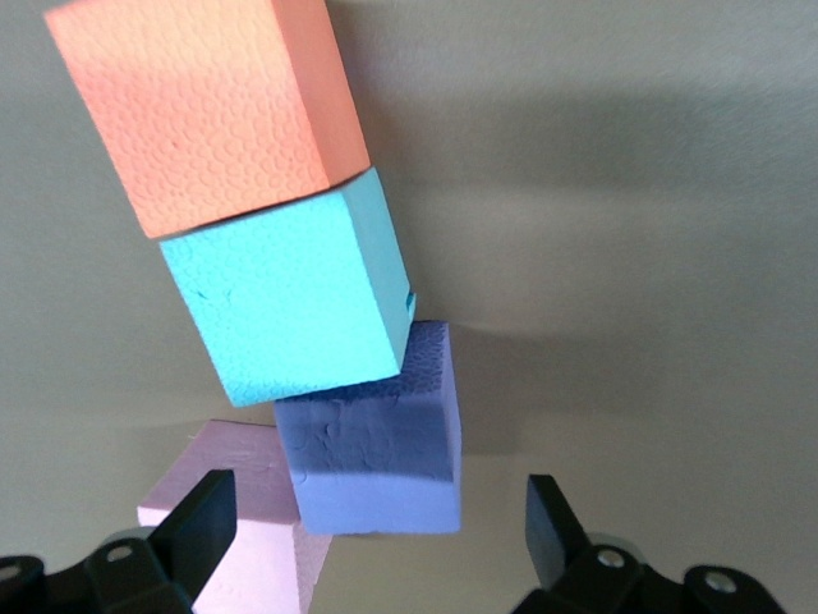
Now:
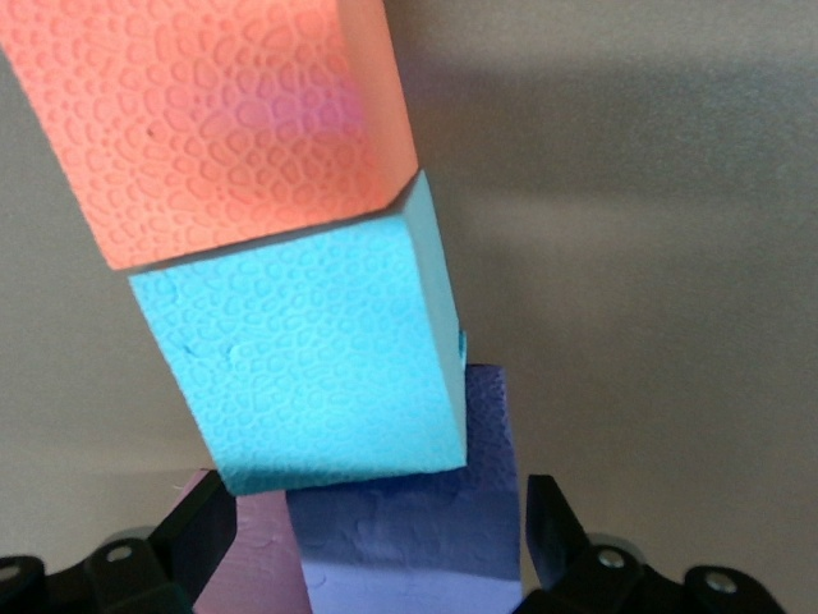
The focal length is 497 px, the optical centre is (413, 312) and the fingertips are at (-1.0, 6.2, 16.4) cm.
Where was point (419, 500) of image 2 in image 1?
[370, 405]
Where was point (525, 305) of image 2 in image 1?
[461, 271]
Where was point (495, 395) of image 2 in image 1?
[436, 339]
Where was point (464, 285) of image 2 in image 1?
[412, 256]
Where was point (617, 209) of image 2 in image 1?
[526, 196]
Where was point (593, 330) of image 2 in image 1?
[516, 291]
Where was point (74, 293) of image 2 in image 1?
[110, 274]
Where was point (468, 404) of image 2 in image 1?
[412, 343]
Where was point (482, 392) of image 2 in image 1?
[426, 337]
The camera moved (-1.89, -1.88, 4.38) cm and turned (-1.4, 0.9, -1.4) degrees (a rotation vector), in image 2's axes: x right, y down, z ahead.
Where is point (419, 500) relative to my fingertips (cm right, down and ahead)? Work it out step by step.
Match in image 1: (370, 405)
Lens distortion: small
Corrected for the turn = (370, 405) rotated by (1.4, -0.9, 1.4) degrees = (360, 391)
Shift in y = 391 - 500 = -109 px
Pixels from centre = 391 - 312 = 79 px
Depth = (focal length · move down - pixels from centre · move ahead) / shift = (497 · (-1.88) - 79 · 4.38) / (-109) = (-934.36 - 346.02) / (-109) = -1280.38 / (-109) = 11.7 cm
Right of the camera = (x - centre x) · depth / focal length = (419 - 413) · 11.7 / 497 = 0.1 cm
Down from the camera = (y - centre y) · depth / focal length = (500 - 312) · 11.7 / 497 = 4.4 cm
From the fingertips = (right, down, depth) - fingertips = (0.1, 4.4, 11.7) - (-1.0, 6.2, 16.4) = (1.1, -1.8, -4.7) cm
If I closed now, would that point be between the fingertips? no
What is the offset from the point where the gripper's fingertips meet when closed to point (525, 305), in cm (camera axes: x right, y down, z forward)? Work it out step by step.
Match in image 1: (461, 271)
Lens distortion: small
Corrected for the turn = (461, 271) rotated by (1.4, -0.9, 1.4) degrees = (454, 260)
Shift in x = 454 - 525 = -71 px
Pixels from centre = 454 - 413 = 41 px
Depth = (focal length · move right - pixels from centre · move ahead) / shift = (497 · (-1.89) - 41 · 4.38) / (-71) = (-939.33 - 179.58) / (-71) = -1118.91 / (-71) = 15.8 cm
Right of the camera = (x - centre x) · depth / focal length = (525 - 413) · 15.8 / 497 = 3.6 cm
Down from the camera = (y - centre y) · depth / focal length = (305 - 312) · 15.8 / 497 = -0.2 cm
From the fingertips = (right, down, depth) - fingertips = (3.6, -0.2, 15.8) - (-1.0, 6.2, 16.4) = (4.6, -6.4, -0.6) cm
If I closed now, would that point be between the fingertips? no
